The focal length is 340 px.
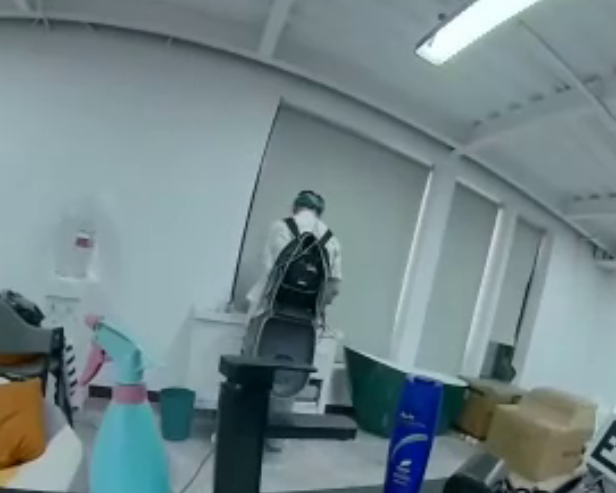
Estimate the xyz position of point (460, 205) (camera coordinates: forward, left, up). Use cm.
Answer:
(357.7, -158.5, 51.3)

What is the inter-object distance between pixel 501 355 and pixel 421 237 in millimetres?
1895

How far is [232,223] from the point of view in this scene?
9.649 feet

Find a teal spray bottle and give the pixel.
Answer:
(132,462)

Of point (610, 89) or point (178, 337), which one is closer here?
point (610, 89)

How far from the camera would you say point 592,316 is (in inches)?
154.08

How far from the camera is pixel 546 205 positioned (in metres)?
3.495

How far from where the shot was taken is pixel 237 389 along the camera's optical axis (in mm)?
323

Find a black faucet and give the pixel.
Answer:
[239,439]

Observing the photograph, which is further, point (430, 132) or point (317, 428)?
point (430, 132)

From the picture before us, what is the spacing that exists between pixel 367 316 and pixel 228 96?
88.74 inches

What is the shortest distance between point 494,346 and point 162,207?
147.31 inches

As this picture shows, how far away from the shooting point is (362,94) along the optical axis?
9.767ft

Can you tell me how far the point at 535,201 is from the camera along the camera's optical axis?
376.1cm

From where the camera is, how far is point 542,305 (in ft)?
11.932

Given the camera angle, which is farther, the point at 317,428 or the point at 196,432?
the point at 196,432

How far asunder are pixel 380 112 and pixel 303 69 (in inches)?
33.82

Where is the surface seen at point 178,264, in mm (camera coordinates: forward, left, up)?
(2788, 996, -106)

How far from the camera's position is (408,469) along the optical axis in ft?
1.183
